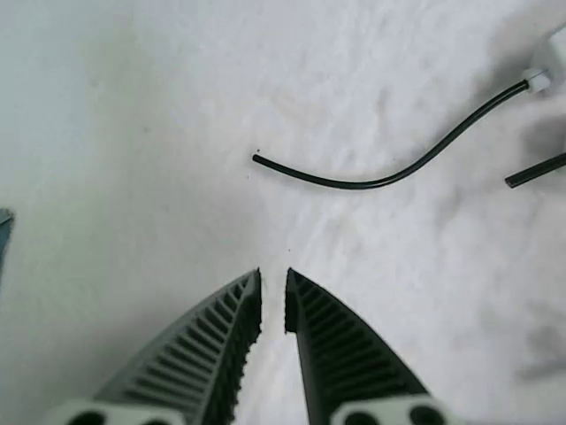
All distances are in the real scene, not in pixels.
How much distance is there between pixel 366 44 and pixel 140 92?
96mm

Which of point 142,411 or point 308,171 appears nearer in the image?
point 142,411

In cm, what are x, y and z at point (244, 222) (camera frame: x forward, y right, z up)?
(16.1, -1.2, -0.6)

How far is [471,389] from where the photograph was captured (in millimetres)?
148

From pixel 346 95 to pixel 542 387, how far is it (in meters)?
0.132

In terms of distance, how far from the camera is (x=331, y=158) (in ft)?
0.529

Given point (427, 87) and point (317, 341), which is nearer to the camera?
point (317, 341)

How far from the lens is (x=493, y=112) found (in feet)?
0.515

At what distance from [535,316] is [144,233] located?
15.3 cm

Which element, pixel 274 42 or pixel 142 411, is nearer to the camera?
pixel 142 411

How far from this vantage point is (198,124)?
0.550 feet

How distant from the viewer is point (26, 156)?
0.174 m

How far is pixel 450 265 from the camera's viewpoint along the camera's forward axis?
0.502ft

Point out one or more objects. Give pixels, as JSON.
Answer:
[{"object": "loose cord", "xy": [354, 185]}]

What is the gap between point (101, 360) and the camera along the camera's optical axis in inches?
6.35

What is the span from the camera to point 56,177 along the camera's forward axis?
0.562ft

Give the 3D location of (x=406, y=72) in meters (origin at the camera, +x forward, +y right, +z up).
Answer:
(0.162, 0.052, 0.054)

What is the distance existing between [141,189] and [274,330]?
79 millimetres
